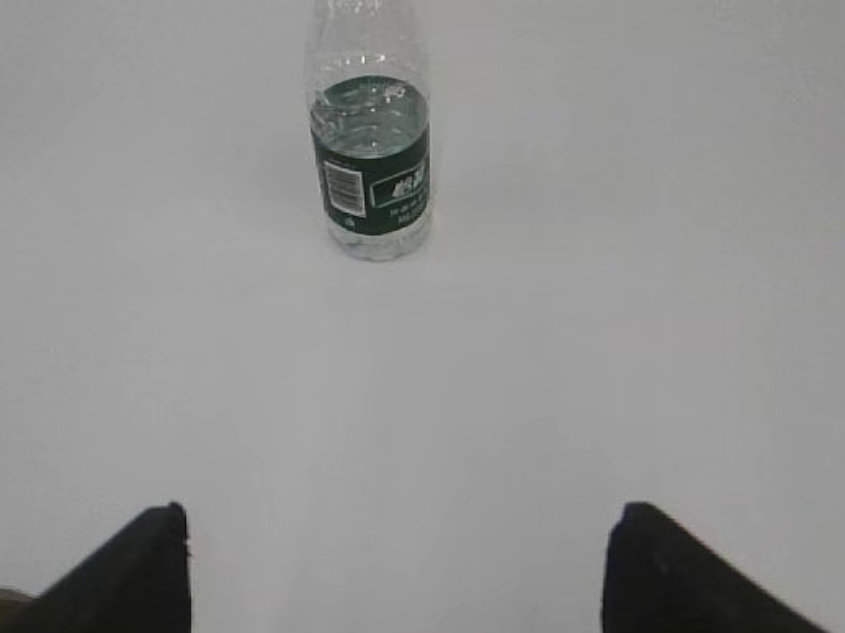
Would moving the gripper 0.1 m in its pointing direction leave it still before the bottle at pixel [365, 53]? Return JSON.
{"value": true}

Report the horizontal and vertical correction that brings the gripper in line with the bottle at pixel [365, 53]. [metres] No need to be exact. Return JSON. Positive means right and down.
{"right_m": -0.01, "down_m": -0.05}

